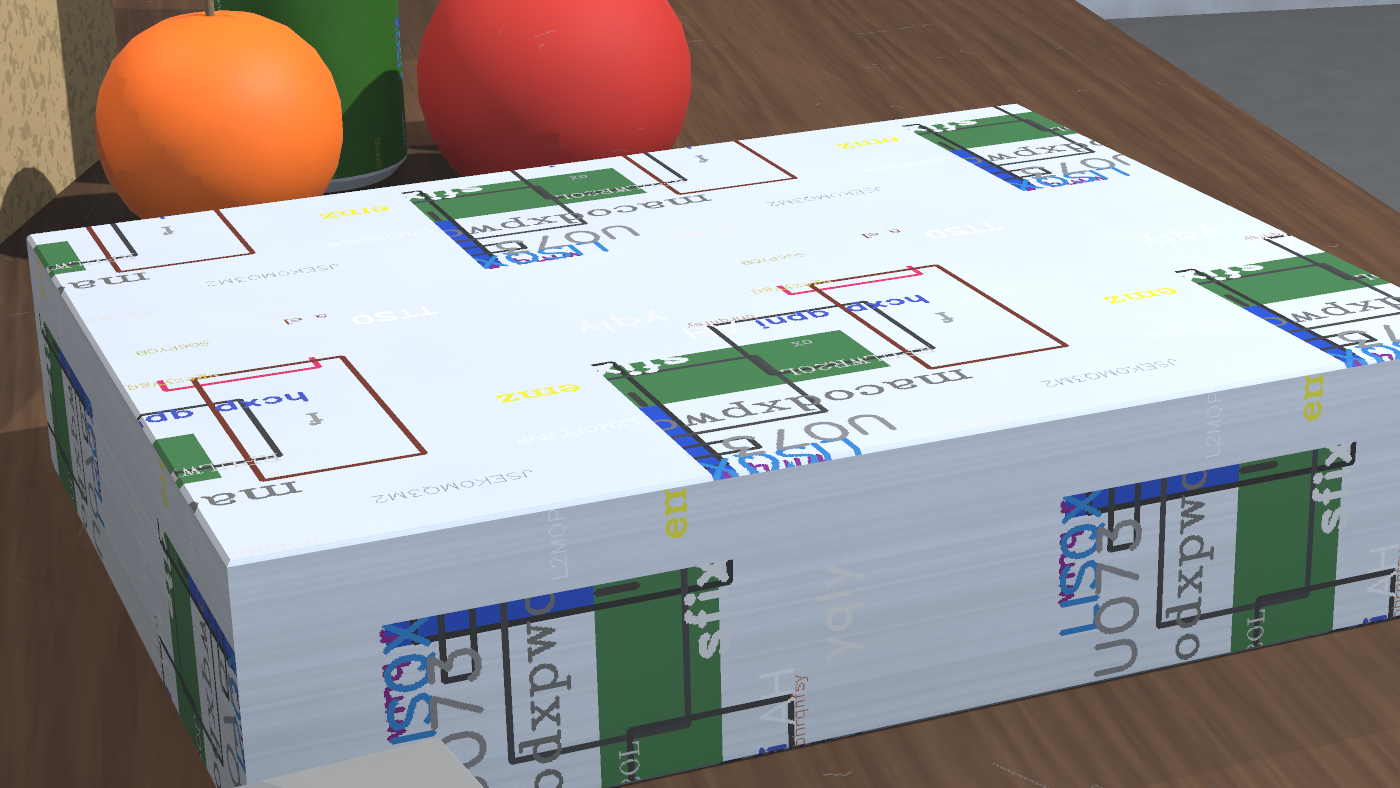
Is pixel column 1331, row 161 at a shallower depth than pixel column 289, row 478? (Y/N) N
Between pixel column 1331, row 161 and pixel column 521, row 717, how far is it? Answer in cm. Around 326.4 cm, point to point.
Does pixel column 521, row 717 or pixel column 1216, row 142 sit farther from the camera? Pixel column 1216, row 142, by depth.
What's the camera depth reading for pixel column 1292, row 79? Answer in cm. The camera is 398.6 cm from pixel column 1292, row 79.
